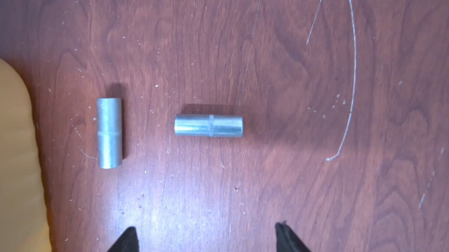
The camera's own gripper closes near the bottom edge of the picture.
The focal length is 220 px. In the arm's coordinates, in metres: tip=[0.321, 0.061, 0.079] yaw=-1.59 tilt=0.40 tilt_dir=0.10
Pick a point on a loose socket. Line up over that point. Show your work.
Loose socket: pixel (109, 132)
Where the gripper would land: (217, 182)
Offset right in the picture ≈ -0.077 m
Offset up in the picture ≈ 0.037 m
Picture right, in the arm's axes = (cos(yaw), sin(yaw)) = (cos(-1.59), sin(-1.59)) = (-0.019, -1.000)
Picture up, in the arm's axes = (-sin(yaw), cos(yaw)) = (1.000, -0.019)
Move = offset right × picture right + offset up × picture up = -0.077 × (-0.019, -1.000) + 0.037 × (1.000, -0.019) = (0.038, 0.076) m
New position = tip + move = (0.321, 0.061) + (0.038, 0.076) = (0.359, 0.137) m
Distance to move = √(0.038² + 0.076²) = 0.085 m
Lined up before moving (within 0.02 m)? 0.085 ≥ 0.02, so no
